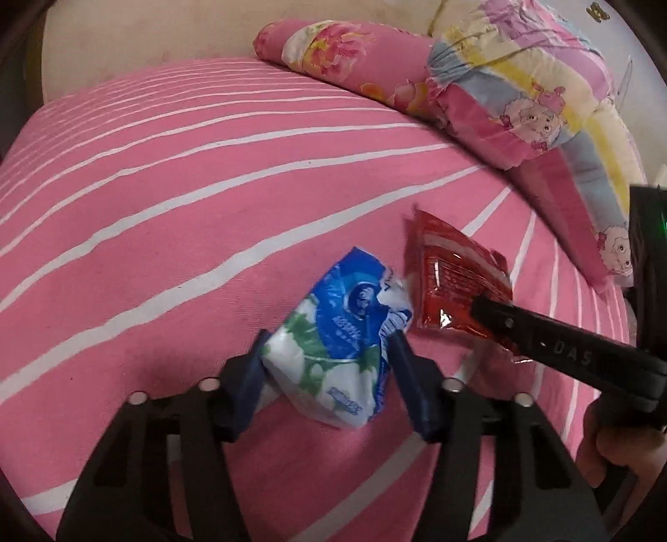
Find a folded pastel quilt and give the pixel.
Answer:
(521, 96)

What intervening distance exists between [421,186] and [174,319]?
0.797 ft

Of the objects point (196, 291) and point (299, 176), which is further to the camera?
point (299, 176)

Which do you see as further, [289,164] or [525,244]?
[525,244]

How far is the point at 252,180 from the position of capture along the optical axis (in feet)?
0.570

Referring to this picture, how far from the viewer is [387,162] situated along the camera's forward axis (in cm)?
25.5

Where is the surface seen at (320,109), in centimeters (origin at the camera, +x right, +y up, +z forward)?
(-1.6, 23.8, 32.3)

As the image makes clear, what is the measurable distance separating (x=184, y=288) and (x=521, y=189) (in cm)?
54.8

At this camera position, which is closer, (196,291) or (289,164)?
(196,291)

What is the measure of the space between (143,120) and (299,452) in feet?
1.179

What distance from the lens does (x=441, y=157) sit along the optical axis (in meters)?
0.326

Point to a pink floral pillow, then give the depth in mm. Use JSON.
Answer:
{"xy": [354, 67], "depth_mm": 424}

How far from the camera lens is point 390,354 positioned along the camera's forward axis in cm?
10.2

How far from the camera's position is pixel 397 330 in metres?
0.108

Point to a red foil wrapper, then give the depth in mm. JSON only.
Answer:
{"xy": [450, 279], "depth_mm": 136}

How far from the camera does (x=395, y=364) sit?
0.318ft

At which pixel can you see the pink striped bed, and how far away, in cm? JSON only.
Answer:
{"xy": [167, 209], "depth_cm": 13.7}

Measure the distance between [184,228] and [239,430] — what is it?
0.116 meters

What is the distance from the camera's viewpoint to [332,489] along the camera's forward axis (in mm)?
76

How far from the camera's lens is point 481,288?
0.140 m

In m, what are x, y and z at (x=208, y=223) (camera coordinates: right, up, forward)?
(-0.073, 0.029, 0.139)
